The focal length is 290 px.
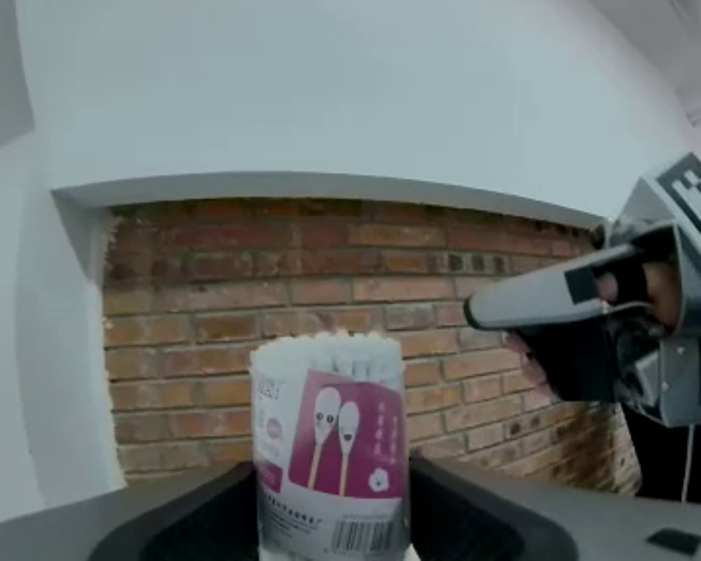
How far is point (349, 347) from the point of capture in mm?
76

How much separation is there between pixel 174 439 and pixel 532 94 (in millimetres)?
1102

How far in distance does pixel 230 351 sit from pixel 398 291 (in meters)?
0.352

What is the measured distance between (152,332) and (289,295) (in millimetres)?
262

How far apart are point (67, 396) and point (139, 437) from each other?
0.158m

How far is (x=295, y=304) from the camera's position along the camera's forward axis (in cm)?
54.1

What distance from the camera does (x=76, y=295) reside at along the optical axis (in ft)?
1.220

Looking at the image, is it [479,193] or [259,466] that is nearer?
[259,466]

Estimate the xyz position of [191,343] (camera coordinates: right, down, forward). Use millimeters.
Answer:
(-284, 109, 472)

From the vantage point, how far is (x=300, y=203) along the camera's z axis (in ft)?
1.908

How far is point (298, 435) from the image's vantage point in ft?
0.226

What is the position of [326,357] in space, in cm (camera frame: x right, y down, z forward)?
(-0.6, 2.0, 7.4)

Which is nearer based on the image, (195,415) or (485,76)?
(195,415)

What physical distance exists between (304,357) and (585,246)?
109.8 centimetres

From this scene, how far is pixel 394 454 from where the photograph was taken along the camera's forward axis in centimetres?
7.2

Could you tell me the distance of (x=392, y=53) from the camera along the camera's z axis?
51.7 cm

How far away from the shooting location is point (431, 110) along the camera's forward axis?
0.517 m

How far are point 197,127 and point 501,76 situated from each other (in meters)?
0.670

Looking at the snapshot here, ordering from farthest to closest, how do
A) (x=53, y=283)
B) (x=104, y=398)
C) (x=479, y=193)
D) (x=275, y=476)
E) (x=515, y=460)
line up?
(x=515, y=460)
(x=479, y=193)
(x=104, y=398)
(x=53, y=283)
(x=275, y=476)

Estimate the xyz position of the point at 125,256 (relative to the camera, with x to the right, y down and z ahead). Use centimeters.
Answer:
(-41.7, -5.7, 46.4)

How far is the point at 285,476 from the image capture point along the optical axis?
6.7 centimetres

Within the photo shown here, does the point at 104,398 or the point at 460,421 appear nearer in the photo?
the point at 104,398

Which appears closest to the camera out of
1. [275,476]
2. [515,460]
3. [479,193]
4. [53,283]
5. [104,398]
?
[275,476]
